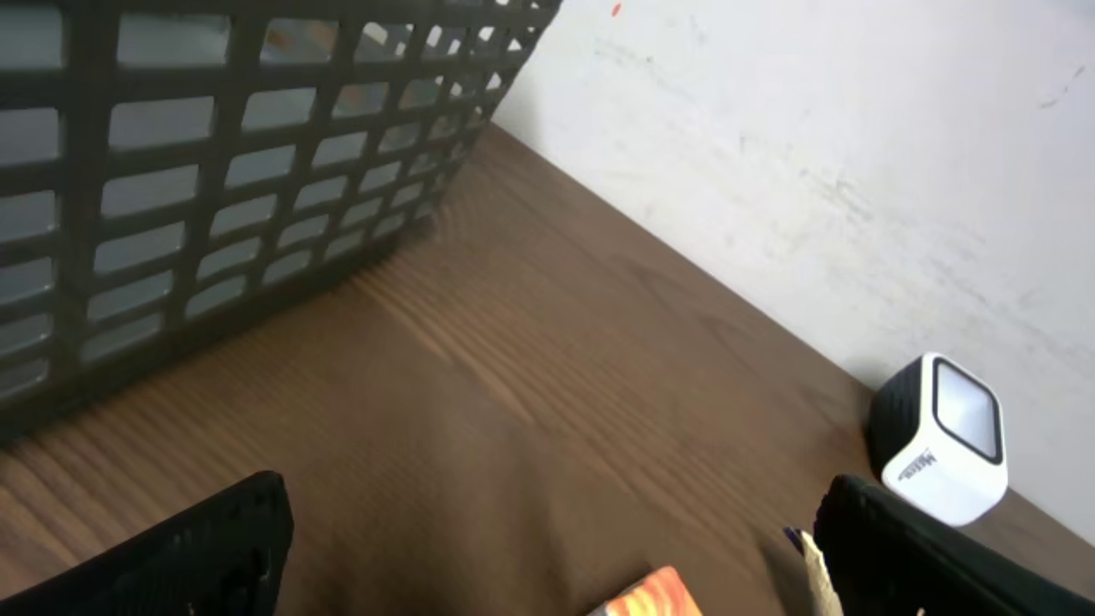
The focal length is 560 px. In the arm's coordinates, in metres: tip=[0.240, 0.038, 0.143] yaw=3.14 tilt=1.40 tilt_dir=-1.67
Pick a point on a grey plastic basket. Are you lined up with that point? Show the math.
Grey plastic basket: pixel (236, 134)
Where the gripper would land if lowered vertically: below the image
Offset right in the image ~ -0.093 m
Offset up in the image ~ 0.105 m
Image right, in the arm's axes = (cos(yaw), sin(yaw)) = (cos(3.14), sin(3.14)) = (-1.000, 0.002)
Image up, in the arm's axes = (-sin(yaw), cos(yaw)) = (-0.002, -1.000)
Move = offset right * image right + offset up * image up = -0.093 * (-1.000, 0.002) + 0.105 * (-0.002, -1.000) = (0.093, -0.105) m
New position = tip + move = (0.240, 0.038) + (0.093, -0.105) = (0.333, -0.067) m
Distance to move = sqrt(0.093**2 + (-0.105)**2) = 0.140 m
Lined up (within 0.02 m)? 0.140 >= 0.02, so no
